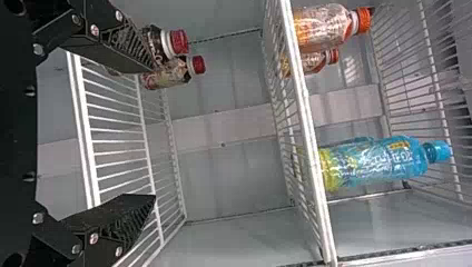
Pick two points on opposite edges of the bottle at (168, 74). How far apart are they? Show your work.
Real span: about 13.1 cm
Edge pixels: (143, 83), (204, 62)
Span in the image = sqrt((204 - 143)^2 + (83 - 62)^2) = 65 px
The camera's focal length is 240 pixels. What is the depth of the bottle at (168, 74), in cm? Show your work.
Depth = focal length * real span / span in the image = 240 * 13.1 / 65 = 48.4 cm
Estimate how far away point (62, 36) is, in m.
0.104
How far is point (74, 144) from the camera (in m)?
0.670
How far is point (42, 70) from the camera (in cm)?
65.4
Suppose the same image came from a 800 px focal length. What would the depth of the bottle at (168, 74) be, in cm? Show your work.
Depth = focal length * real span / span in the image = 800 * 13.1 / 65 = 161.2 cm
